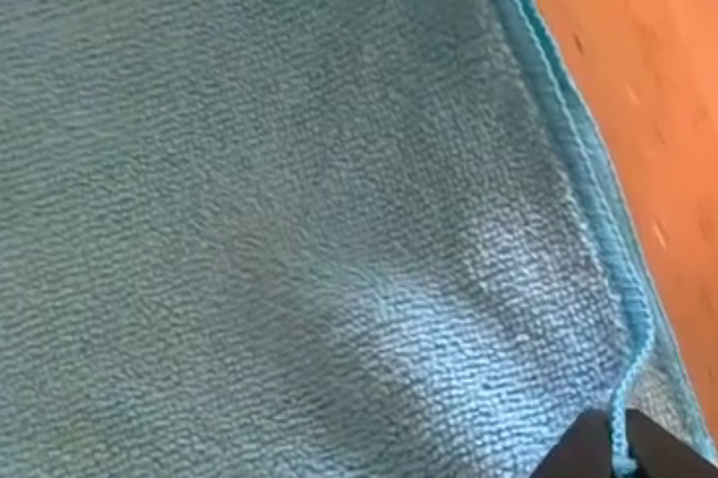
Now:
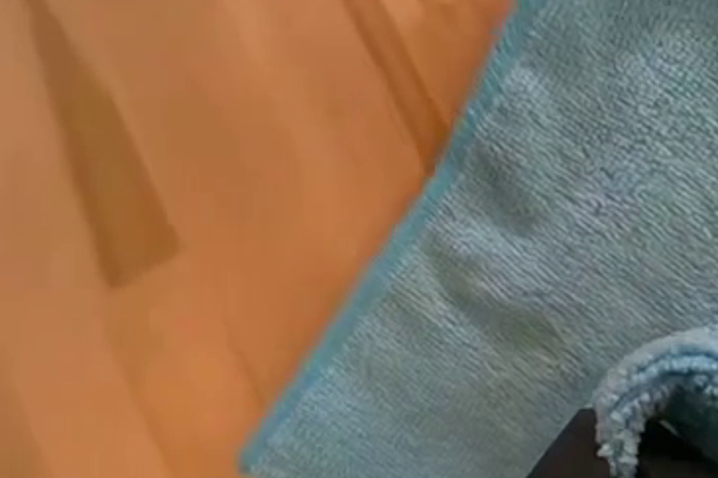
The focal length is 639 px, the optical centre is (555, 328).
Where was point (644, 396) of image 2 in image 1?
moved
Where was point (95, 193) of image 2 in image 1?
out of view
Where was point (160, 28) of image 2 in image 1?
out of view
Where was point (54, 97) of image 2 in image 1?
out of view
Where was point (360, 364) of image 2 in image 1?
out of view
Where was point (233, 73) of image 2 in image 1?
out of view
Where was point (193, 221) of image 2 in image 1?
out of view
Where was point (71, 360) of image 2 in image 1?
out of view
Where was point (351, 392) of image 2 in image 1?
out of view
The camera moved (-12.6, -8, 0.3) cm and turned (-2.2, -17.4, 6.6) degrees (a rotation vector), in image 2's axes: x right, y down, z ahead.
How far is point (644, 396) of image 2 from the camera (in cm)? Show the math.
In image 1: it moved, so can't triangulate
Depth ≈ 9.3 cm
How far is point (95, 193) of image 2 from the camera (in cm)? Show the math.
In image 1: out of view, so can't triangulate
Depth ≈ 21.1 cm
